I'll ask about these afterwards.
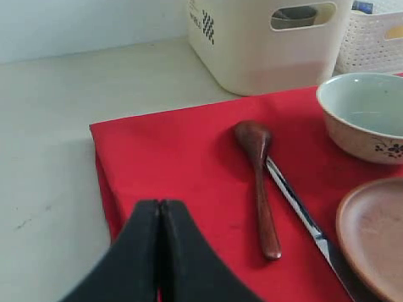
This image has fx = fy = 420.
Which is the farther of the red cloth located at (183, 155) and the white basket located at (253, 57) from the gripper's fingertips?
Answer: the white basket
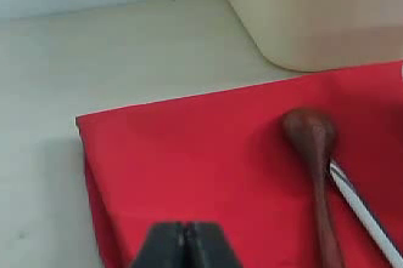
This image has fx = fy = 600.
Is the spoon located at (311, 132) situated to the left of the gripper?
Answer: nope
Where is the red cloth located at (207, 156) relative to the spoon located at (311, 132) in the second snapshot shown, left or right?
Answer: left
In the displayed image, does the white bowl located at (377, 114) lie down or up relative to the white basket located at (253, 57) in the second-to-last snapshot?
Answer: down
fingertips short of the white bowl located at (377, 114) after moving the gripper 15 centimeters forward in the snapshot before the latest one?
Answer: yep
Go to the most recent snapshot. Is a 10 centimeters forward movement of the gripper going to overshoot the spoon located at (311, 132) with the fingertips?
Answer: nope
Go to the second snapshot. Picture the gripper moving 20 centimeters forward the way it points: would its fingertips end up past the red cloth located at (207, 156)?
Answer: nope
